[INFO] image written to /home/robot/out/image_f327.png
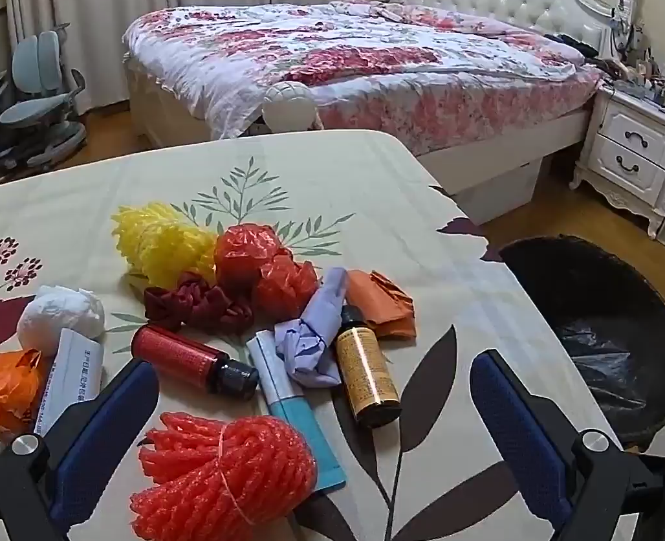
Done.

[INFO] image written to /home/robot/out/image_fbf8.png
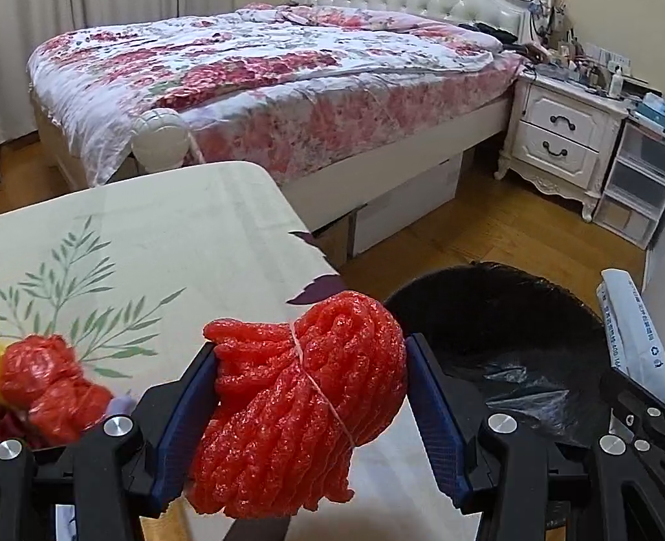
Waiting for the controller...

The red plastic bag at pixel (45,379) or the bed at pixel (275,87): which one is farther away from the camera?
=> the bed
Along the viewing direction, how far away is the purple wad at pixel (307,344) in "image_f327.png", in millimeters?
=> 201 millimetres
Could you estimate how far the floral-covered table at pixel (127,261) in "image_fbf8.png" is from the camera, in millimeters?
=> 276 millimetres
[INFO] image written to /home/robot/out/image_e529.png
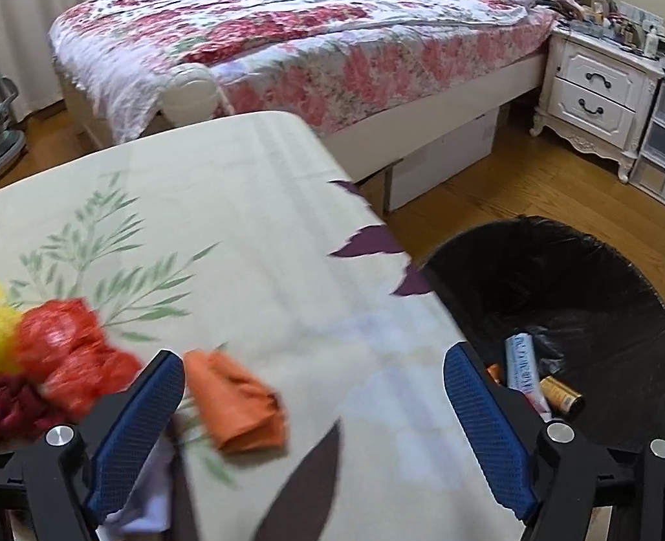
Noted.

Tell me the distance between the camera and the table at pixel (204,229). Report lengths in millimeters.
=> 255 millimetres
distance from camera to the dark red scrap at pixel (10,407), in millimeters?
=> 135 millimetres
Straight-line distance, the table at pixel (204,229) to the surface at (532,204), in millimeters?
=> 1350 millimetres
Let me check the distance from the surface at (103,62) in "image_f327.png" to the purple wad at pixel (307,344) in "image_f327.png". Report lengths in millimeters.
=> 2934 millimetres
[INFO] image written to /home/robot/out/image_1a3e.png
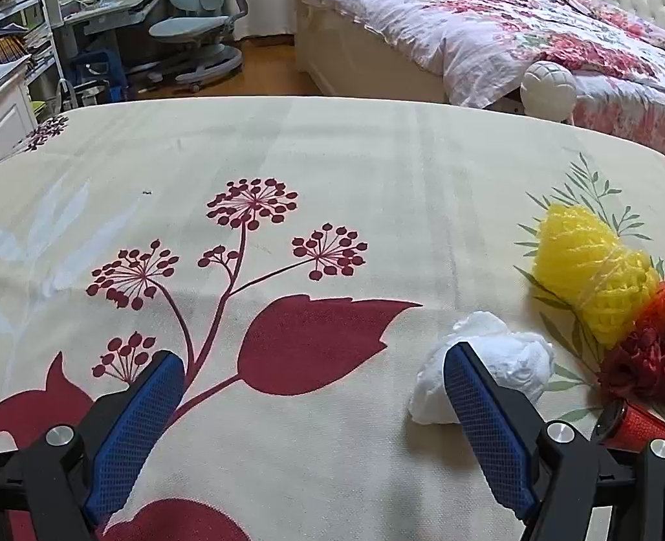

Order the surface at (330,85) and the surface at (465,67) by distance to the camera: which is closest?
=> the surface at (465,67)
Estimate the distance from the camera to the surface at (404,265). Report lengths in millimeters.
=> 211 millimetres
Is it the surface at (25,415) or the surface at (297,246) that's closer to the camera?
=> the surface at (25,415)
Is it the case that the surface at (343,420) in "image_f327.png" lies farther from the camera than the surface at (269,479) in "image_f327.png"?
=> yes
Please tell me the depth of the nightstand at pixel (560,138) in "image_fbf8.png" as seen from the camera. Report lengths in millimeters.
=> 1496 millimetres
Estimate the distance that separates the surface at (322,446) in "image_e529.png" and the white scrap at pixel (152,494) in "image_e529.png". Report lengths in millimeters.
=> 75 millimetres
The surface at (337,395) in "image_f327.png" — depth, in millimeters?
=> 207 millimetres
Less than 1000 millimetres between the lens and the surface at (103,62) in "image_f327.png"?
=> no
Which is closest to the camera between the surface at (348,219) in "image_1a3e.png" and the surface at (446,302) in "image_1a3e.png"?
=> the surface at (446,302) in "image_1a3e.png"
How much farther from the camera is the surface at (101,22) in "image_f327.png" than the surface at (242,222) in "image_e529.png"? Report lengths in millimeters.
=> 1717 millimetres
